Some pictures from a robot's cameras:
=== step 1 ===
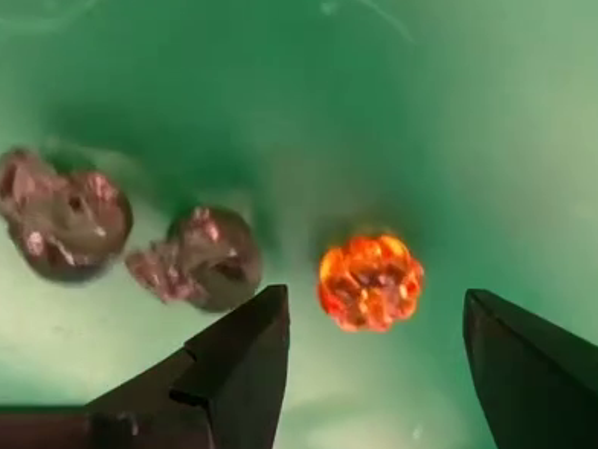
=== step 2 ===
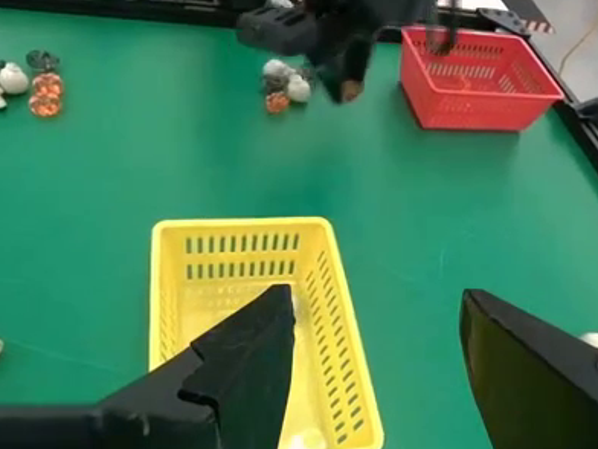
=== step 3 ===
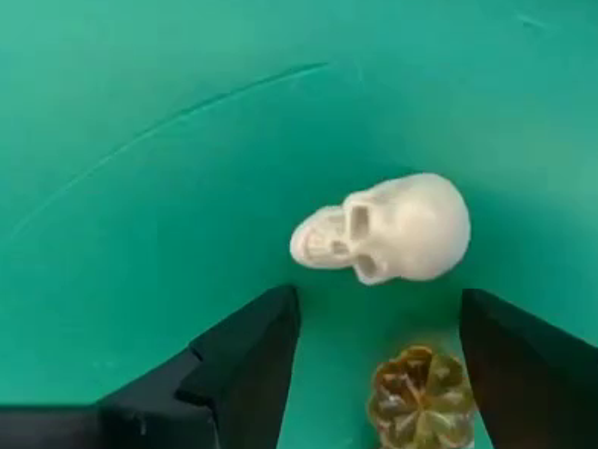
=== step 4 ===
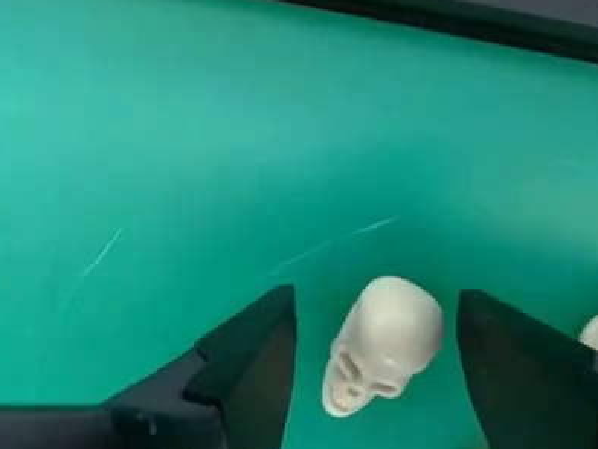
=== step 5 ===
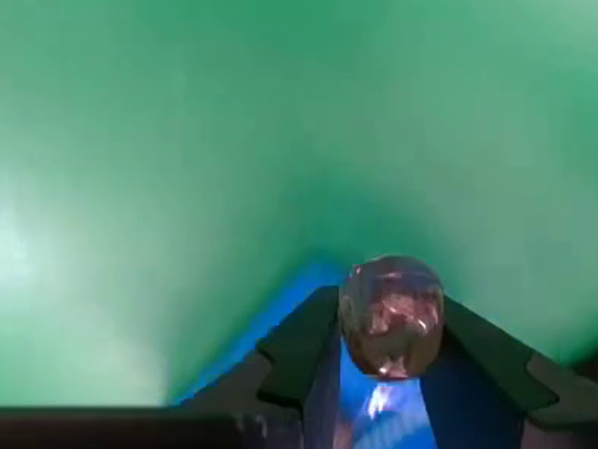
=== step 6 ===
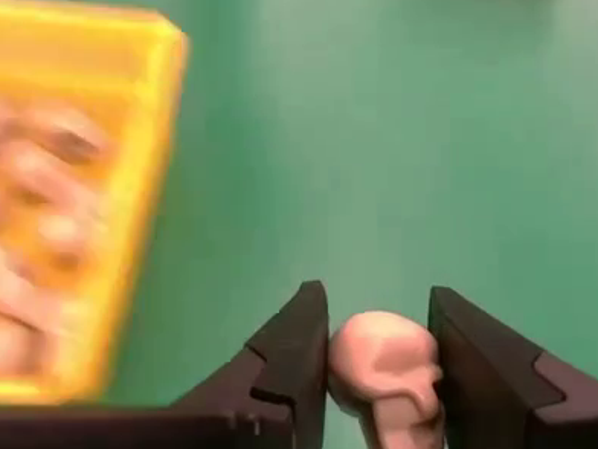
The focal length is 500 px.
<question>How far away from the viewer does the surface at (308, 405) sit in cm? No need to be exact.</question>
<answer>7 cm</answer>
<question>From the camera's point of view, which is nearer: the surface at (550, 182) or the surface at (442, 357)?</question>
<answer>the surface at (442, 357)</answer>
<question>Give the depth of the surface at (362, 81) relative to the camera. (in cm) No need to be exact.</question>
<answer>29 cm</answer>
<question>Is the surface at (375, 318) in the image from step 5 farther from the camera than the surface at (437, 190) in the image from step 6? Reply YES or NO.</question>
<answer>NO</answer>
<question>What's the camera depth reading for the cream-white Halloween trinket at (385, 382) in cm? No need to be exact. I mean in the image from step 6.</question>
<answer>8 cm</answer>
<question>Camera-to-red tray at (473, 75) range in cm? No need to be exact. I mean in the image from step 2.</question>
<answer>60 cm</answer>
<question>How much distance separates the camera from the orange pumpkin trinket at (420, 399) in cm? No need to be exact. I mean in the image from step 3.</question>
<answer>10 cm</answer>
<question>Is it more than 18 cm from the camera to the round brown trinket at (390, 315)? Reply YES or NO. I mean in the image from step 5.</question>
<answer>NO</answer>
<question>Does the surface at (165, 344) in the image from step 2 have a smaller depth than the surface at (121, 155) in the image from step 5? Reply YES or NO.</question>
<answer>NO</answer>
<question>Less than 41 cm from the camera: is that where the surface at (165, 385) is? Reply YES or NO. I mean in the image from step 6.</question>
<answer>YES</answer>
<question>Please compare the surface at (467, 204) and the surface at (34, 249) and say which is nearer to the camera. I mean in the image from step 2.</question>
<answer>the surface at (34, 249)</answer>
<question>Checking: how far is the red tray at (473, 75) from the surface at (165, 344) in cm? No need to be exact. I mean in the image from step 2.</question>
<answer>50 cm</answer>
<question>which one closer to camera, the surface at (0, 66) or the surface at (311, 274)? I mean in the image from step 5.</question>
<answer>the surface at (0, 66)</answer>
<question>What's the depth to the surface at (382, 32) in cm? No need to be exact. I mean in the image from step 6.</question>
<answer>32 cm</answer>
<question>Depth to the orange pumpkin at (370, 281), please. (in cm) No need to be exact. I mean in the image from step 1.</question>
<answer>10 cm</answer>
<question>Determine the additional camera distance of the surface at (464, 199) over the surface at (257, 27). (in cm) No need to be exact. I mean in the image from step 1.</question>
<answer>2 cm</answer>
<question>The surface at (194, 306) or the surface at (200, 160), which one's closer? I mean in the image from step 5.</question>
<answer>the surface at (200, 160)</answer>
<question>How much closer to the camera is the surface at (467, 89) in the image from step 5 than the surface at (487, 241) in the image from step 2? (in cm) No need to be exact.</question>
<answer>28 cm</answer>
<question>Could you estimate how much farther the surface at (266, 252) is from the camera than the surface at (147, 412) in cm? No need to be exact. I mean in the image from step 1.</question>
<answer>5 cm</answer>
